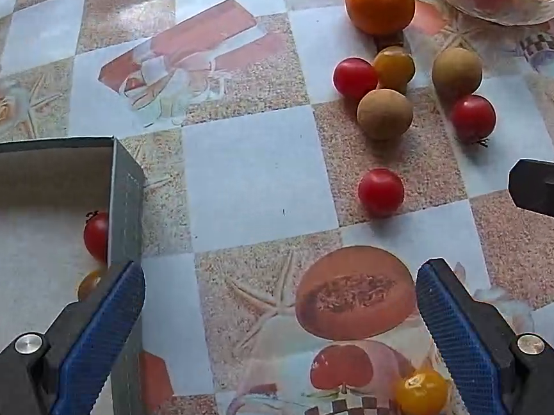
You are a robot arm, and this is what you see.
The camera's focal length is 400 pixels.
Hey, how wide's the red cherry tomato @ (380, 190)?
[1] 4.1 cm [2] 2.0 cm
2
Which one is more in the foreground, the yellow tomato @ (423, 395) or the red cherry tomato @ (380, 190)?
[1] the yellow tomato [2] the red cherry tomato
1
